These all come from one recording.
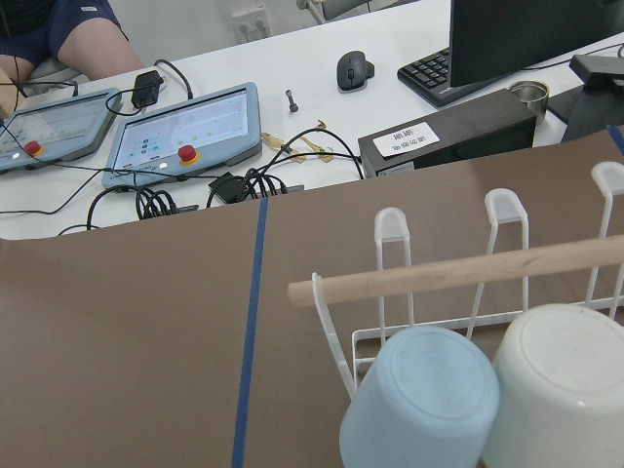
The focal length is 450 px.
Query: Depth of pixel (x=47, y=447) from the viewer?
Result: 404 millimeters
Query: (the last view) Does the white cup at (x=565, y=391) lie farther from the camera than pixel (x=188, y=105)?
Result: nope
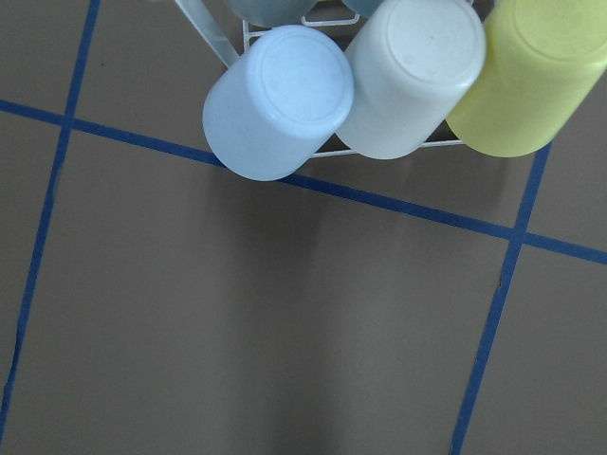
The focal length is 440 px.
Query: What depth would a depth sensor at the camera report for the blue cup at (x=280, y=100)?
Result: 208 millimeters
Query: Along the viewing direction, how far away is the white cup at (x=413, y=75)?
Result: 203 millimeters
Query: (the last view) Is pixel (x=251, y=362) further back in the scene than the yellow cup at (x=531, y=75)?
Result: yep
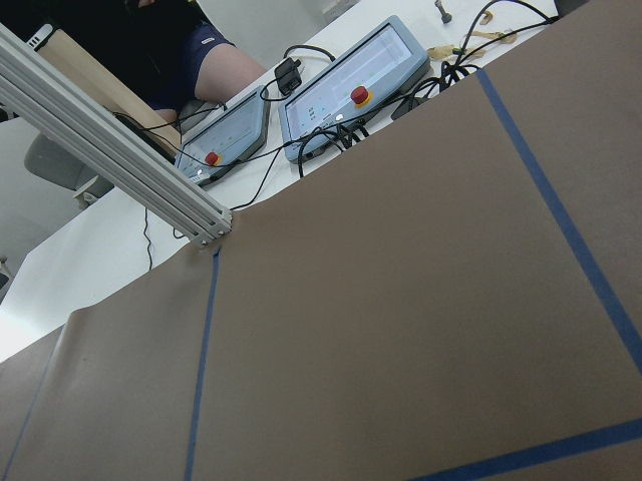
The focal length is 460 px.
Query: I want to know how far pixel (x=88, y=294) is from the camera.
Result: 1127 millimeters
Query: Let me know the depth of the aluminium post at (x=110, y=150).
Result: 541 millimeters
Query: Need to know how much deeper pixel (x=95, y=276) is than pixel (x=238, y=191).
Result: 216 millimeters
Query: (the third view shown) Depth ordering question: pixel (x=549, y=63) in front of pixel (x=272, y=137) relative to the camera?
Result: yep
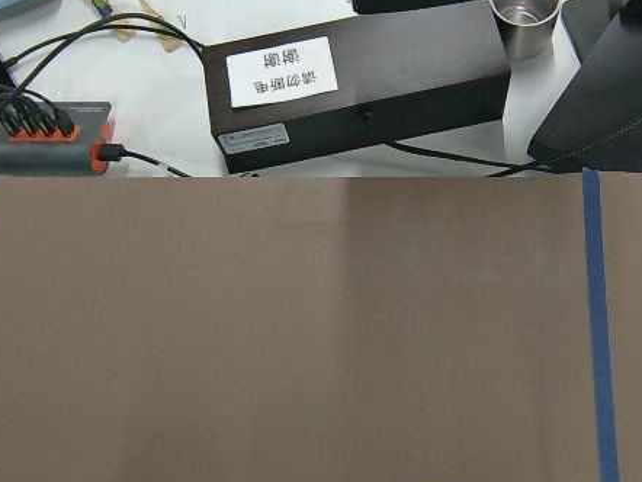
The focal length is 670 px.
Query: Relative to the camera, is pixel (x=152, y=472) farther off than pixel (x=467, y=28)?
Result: nope
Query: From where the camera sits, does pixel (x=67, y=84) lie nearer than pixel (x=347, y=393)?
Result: nope
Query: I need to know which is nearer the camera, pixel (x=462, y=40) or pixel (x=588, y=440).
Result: pixel (x=588, y=440)
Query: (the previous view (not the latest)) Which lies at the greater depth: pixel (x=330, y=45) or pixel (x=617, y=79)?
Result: pixel (x=330, y=45)
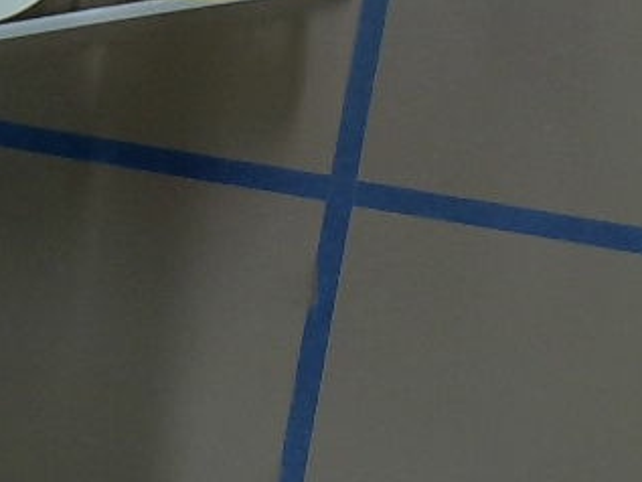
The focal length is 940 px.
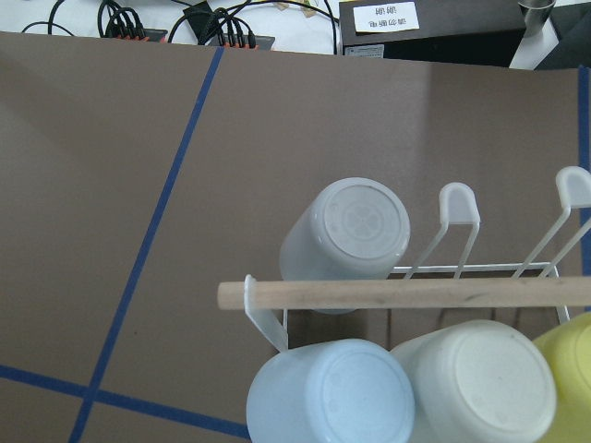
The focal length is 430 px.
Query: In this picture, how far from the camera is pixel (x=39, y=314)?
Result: 403 millimeters
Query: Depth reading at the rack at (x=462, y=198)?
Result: 236 millimeters
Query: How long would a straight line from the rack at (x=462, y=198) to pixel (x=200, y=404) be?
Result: 266 millimeters
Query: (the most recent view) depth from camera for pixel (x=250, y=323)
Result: 377 millimeters
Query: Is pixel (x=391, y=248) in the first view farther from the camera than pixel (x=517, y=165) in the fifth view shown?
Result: yep
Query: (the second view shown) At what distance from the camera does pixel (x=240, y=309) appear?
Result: 382 millimeters
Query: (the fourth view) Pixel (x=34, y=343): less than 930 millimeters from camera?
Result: yep
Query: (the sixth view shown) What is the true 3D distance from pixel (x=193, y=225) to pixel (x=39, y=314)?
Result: 165 millimeters
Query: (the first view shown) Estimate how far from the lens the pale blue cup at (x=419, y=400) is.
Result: 197 millimeters
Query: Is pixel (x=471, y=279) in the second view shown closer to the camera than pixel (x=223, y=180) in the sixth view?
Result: yep
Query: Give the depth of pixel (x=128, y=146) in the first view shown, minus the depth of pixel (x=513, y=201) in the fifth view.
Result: 506 millimeters
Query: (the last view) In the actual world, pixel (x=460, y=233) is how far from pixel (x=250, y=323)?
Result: 206 millimeters
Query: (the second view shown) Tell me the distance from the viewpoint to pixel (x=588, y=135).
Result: 346 millimeters
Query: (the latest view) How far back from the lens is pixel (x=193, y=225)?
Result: 423 millimeters
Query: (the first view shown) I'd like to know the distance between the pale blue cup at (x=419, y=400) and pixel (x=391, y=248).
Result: 274 millimeters
